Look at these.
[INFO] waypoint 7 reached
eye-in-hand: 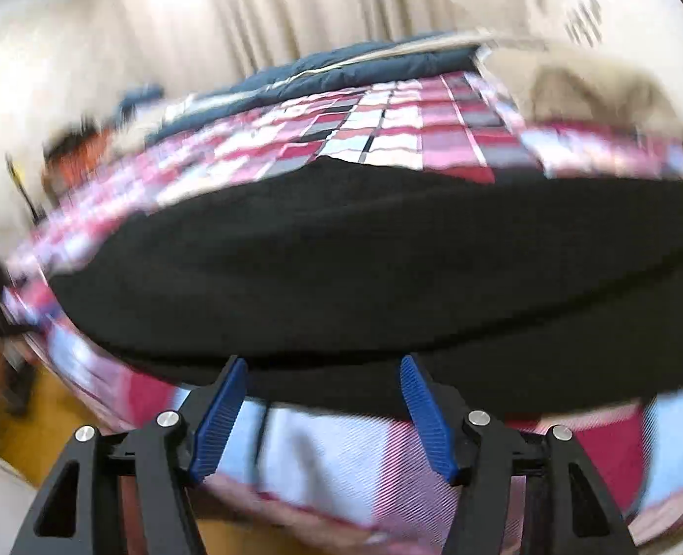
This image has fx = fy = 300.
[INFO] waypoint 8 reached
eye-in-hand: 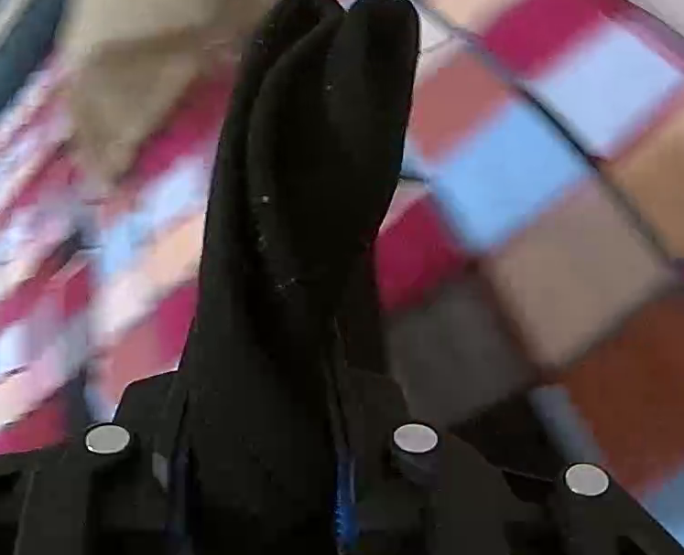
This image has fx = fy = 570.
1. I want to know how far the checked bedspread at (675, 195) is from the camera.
21.4 cm or so.
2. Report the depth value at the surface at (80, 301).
44.1 cm, roughly.
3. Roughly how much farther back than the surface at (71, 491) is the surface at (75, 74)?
The gap is 35.9 cm.
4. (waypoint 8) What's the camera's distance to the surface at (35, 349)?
Somewhere near 45.8 cm.
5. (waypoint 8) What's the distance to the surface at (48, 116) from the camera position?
About 68.4 cm.
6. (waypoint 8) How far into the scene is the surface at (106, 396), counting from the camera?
Approximately 36.8 cm.
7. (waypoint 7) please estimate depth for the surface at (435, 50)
Around 67.4 cm.
